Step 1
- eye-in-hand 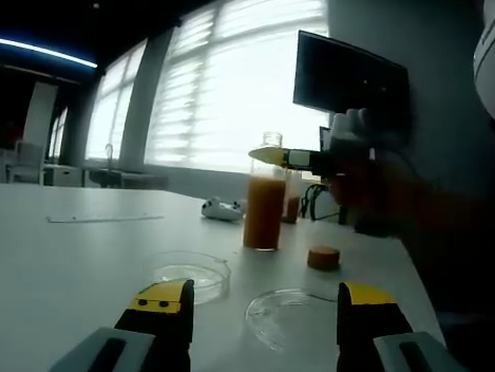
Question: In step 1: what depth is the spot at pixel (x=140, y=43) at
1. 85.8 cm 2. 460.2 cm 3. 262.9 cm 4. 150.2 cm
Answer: 3

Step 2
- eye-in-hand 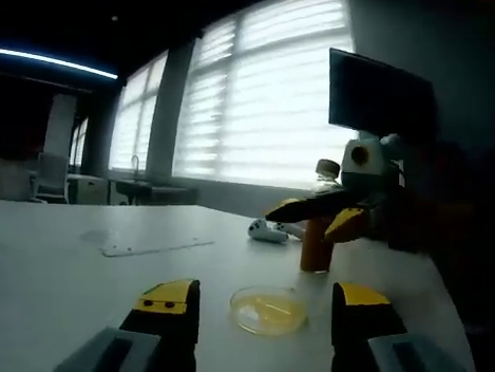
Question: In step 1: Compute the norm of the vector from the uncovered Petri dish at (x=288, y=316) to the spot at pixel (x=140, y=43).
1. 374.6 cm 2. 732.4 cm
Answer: 1

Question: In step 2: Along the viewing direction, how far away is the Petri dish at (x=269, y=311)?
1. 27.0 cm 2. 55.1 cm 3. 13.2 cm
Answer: 1

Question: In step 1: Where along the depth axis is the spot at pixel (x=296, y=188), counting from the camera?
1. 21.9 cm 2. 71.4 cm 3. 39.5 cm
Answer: 2

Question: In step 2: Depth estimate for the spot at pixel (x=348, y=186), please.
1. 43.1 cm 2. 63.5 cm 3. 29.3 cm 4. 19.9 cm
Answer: 3

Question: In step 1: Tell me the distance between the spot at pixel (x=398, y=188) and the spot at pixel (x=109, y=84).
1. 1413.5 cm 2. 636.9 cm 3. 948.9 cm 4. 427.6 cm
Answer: 4

